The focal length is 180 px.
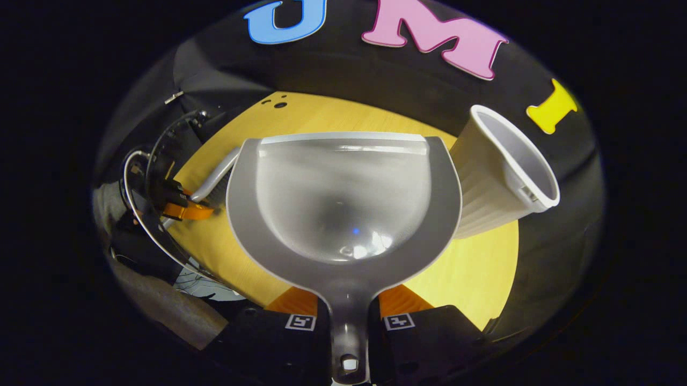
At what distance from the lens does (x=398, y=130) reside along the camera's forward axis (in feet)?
1.789

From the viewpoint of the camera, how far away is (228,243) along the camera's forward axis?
1.001 ft

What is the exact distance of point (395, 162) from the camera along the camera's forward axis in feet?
0.546

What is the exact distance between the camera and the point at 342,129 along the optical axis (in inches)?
20.75

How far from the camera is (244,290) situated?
25.9 cm

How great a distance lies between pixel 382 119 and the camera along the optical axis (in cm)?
57.2

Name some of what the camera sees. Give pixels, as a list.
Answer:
- dustpan (343, 203)

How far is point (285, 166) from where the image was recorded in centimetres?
16.9
